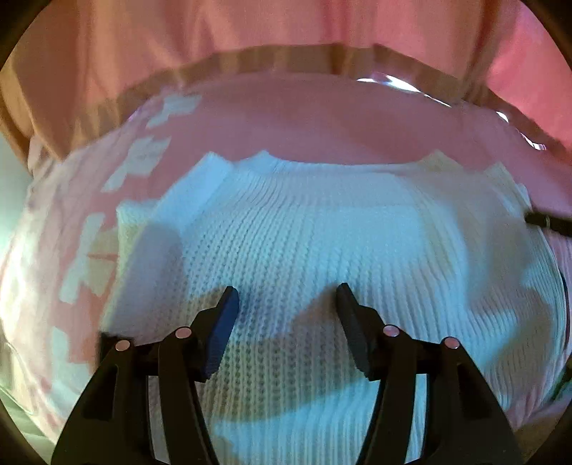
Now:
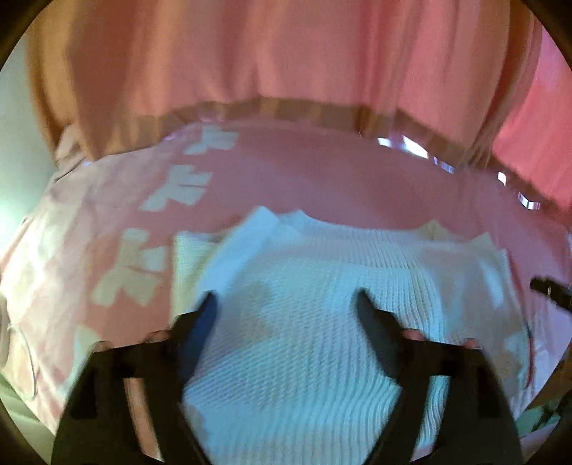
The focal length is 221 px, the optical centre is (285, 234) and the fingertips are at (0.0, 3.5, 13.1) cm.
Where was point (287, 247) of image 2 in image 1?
[246, 196]
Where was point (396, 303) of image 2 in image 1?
[405, 254]
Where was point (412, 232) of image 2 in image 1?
[412, 165]
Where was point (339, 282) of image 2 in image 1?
[319, 233]
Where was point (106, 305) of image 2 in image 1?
[71, 302]
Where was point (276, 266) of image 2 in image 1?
[230, 222]
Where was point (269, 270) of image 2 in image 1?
[221, 229]
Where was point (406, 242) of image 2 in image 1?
[407, 174]
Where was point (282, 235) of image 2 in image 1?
[239, 183]
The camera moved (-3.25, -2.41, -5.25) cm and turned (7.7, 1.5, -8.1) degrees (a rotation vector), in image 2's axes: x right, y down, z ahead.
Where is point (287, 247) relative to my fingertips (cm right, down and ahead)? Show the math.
Match in image 1: (246, 196)
Lens distortion: small
With the camera's turn undone = (246, 196) rotated by (-7.7, -1.5, 8.1) degrees = (244, 220)
Shift in x = 244 − 287 = -43 px
Pixels from centre = 244 − 285 = -41 px
Depth = (focal length × move right − pixels from centre × move ahead) ÷ shift = (221 × (-3.25) − (-41) × (-5.25)) ÷ (-43) = (-718.25 − 215.25) ÷ (-43) = -933.5 ÷ (-43) = 21.7 cm
Right of the camera = (x − centre x) × depth ÷ focal length = (287 − 285) × 21.7 ÷ 221 = 0.2 cm
Down from the camera = (y − centre y) × depth ÷ focal length = (247 − 234) × 21.7 ÷ 221 = 1.3 cm
Offset = (right, down, depth) − fingertips = (0.2, 1.3, 21.7) − (0.0, 3.5, 13.1) = (0.2, -2.2, 8.6) cm
Between the fingers? no
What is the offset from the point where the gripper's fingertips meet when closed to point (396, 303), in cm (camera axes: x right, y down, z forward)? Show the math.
Match in image 1: (405, 254)
Lens distortion: too large to triangulate
Depth ≈ 16.8 cm
Right of the camera ≈ 9.7 cm
Down from the camera ≈ 6.0 cm
Offset = (right, down, depth) − fingertips = (9.7, 6.0, 16.8) − (0.0, 3.5, 13.1) = (9.7, 2.5, 3.7) cm
Between the fingers? no
